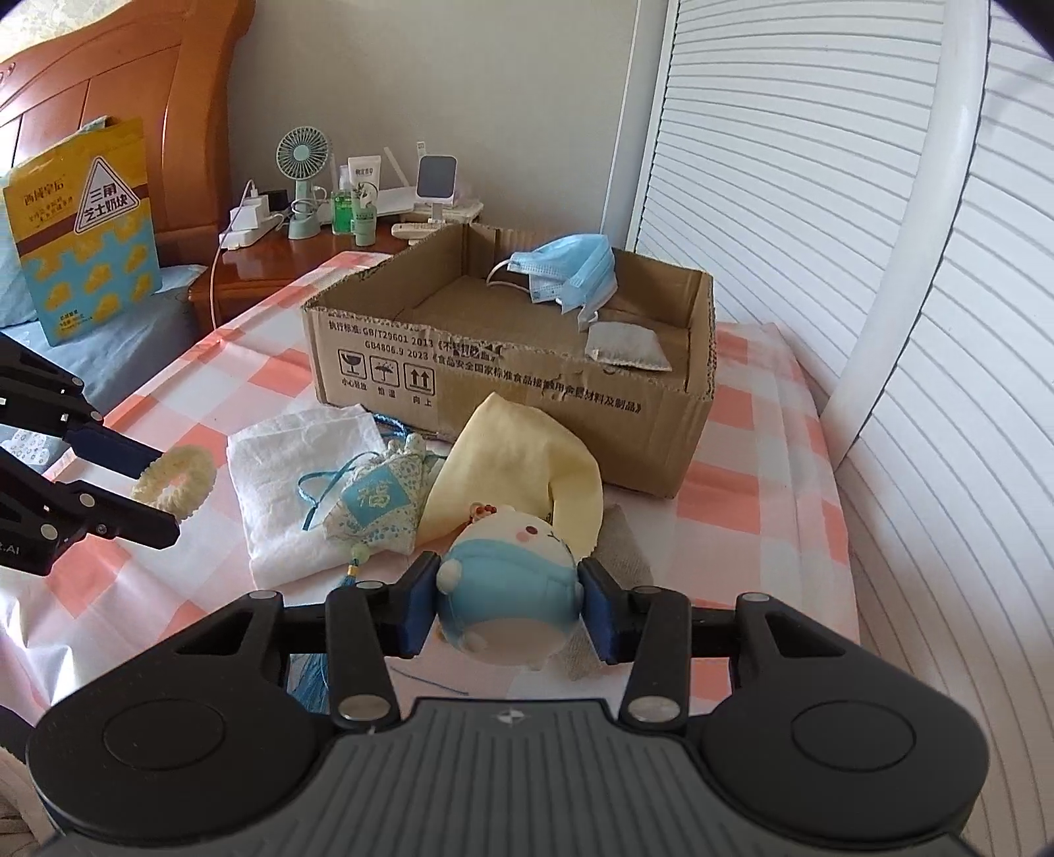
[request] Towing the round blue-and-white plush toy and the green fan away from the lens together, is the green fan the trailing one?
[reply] No
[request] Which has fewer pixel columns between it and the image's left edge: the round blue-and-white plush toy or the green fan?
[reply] The green fan
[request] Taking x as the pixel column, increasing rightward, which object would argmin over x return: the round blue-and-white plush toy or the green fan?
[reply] The green fan
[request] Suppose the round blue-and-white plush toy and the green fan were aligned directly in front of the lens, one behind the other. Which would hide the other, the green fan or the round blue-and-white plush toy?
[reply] The round blue-and-white plush toy
